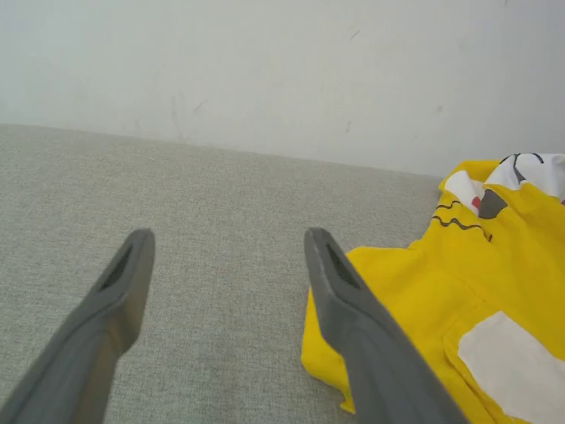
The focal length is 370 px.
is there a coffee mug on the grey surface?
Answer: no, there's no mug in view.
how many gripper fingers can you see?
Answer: two gripper fingers
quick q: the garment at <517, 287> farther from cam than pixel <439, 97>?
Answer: no
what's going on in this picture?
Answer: a gripper with two dark grey fingers is over a grey surface, with a crumpled yellow piece of cloth with white and black parts on the right and a pale wall behind.
